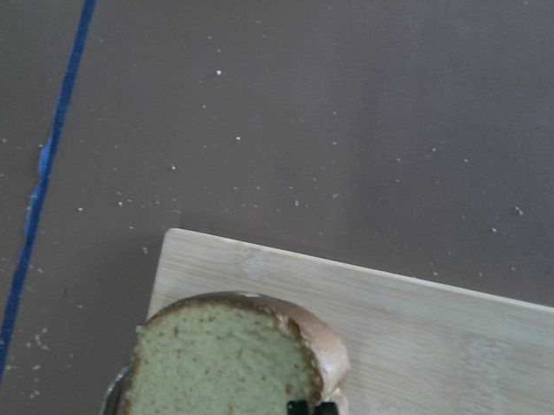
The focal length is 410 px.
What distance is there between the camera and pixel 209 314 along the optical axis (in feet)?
0.543

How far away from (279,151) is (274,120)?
0.018 meters

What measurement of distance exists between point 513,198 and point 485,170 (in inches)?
0.71

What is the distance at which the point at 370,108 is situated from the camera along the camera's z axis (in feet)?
0.709

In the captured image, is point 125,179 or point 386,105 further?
point 125,179

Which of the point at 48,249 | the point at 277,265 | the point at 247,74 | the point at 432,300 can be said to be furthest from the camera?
the point at 48,249

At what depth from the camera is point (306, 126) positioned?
22.5 cm

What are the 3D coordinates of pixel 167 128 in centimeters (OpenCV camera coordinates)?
(-6.8, -4.9, 25.1)

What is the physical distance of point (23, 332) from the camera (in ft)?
0.866

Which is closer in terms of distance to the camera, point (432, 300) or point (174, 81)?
point (432, 300)

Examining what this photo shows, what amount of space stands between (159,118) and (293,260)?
126mm

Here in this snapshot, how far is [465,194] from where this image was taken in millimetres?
198

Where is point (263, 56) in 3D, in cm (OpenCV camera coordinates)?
(-0.8, -8.8, 23.7)

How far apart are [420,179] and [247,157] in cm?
9.5

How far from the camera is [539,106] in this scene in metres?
0.193

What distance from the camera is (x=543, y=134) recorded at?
7.52 inches

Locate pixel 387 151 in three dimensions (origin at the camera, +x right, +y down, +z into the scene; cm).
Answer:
(5.7, -2.9, 21.1)

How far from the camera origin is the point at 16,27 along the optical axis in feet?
0.975

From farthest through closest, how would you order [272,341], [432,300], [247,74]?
[247,74] > [432,300] > [272,341]

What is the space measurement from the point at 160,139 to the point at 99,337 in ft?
0.414

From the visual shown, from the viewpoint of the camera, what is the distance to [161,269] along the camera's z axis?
22.3 centimetres

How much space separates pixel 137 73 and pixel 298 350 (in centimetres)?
20.4

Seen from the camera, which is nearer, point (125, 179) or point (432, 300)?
point (432, 300)
